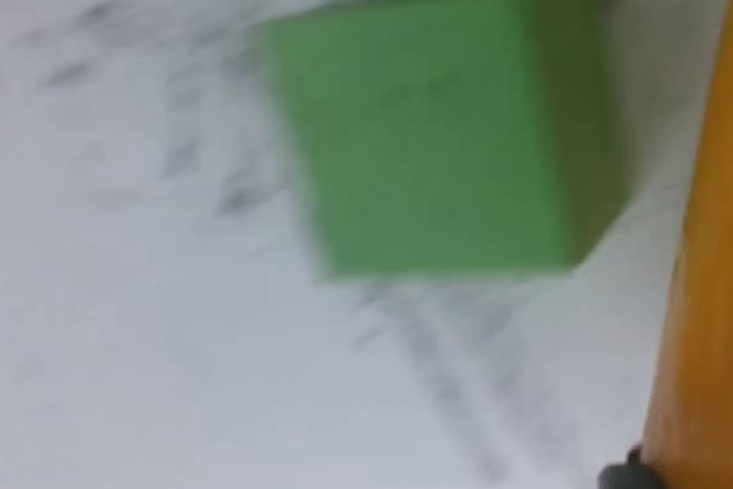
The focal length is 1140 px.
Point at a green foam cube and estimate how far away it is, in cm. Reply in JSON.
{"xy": [450, 126], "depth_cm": 13.4}
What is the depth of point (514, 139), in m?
0.132
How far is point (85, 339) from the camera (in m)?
0.214
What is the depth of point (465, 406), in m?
0.191
